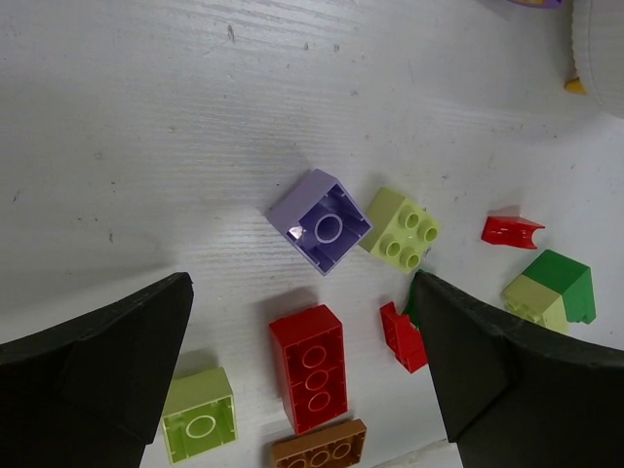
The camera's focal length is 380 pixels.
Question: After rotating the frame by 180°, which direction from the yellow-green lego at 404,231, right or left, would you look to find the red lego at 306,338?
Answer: Right

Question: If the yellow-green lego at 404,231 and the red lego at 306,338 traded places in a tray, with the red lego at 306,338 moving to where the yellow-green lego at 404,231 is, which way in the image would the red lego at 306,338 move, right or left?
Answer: Right

